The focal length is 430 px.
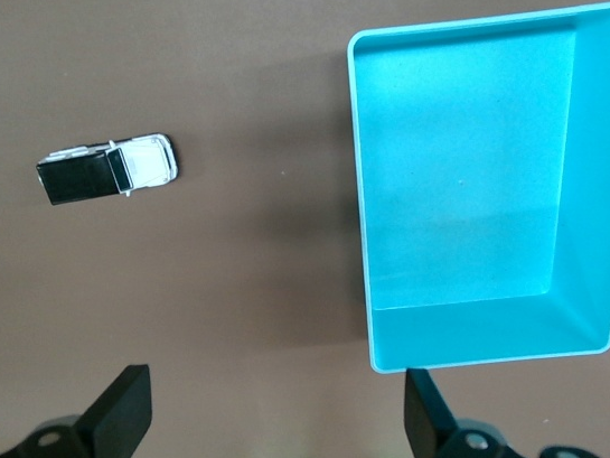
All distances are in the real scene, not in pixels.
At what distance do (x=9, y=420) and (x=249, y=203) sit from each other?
1.531 feet

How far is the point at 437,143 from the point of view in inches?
17.69

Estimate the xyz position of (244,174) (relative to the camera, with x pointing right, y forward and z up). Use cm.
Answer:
(-6.5, 46.6, 5.9)

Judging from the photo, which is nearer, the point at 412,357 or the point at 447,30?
the point at 447,30

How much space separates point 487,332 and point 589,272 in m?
0.118

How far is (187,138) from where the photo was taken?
1.488 ft

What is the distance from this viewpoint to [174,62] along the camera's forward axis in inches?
16.71

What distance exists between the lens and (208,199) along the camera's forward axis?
47.8 centimetres

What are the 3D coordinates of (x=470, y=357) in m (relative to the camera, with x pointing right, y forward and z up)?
(0.166, 0.432, -0.129)

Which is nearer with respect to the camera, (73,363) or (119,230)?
(119,230)

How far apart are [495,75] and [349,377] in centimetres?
39.6

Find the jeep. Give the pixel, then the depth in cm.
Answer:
[110,169], 41.6 cm

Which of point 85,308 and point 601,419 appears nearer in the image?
point 85,308

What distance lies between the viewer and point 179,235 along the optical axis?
0.494 m

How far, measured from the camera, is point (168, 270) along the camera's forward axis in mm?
510

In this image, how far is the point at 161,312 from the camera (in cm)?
53.2

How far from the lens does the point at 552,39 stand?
40.9 cm

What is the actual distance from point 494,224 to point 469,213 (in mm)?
33
